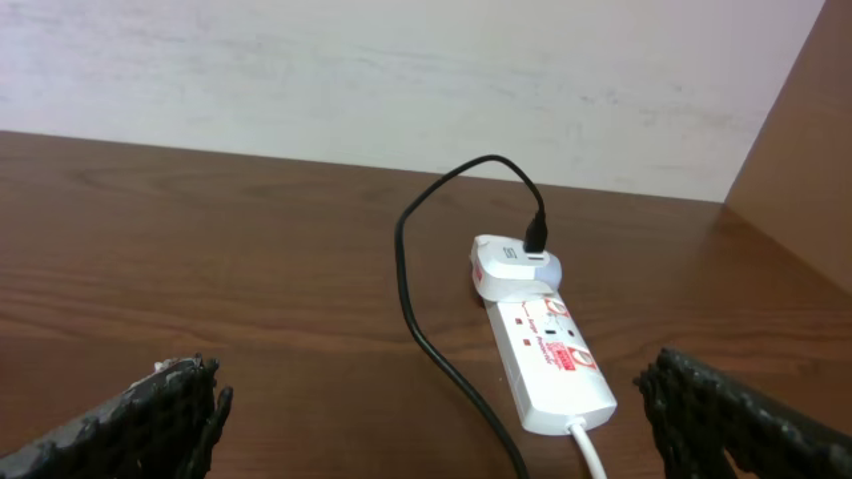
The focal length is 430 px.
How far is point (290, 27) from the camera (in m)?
0.515
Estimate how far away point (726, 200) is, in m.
0.667
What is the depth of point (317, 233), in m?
0.440
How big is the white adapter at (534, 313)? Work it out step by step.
True size ≈ 15.2 cm
Opposite edges: (509, 238), (576, 434)
Apparent size = √((576 − 509)² + (434 − 238)²) = 207 px
